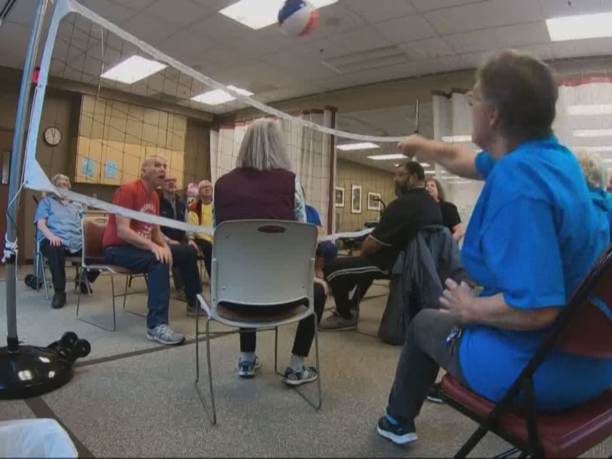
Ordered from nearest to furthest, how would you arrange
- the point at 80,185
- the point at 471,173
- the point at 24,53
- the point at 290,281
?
the point at 471,173 < the point at 290,281 < the point at 24,53 < the point at 80,185

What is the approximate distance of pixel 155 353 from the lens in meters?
2.31

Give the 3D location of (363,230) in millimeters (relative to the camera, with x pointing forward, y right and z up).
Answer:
(3915, 543, -10)

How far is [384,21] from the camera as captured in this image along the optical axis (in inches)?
165

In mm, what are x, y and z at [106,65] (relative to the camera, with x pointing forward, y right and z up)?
(5662, -2585, 2141)

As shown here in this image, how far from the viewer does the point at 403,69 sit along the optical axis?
5.37 m

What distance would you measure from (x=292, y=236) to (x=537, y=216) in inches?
39.4

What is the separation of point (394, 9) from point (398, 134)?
4502 mm

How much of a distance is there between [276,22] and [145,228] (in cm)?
280

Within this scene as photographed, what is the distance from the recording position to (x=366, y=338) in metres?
2.69

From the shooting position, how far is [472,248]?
2.77 feet

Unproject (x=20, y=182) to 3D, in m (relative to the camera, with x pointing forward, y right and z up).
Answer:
(1.76, -1.14, 0.19)

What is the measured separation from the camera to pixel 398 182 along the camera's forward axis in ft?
8.52

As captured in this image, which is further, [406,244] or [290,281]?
[406,244]

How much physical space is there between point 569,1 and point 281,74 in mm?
3537

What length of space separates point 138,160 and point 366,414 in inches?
209

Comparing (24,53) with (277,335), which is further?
(24,53)

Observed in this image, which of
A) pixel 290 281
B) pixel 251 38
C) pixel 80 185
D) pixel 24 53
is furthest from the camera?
pixel 80 185

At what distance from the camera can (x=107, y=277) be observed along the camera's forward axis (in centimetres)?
539

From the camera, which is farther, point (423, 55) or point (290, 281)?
point (423, 55)

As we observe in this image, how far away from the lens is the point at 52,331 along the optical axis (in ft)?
9.14

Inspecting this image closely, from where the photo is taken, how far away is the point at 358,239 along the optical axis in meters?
5.33

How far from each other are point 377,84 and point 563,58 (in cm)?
238
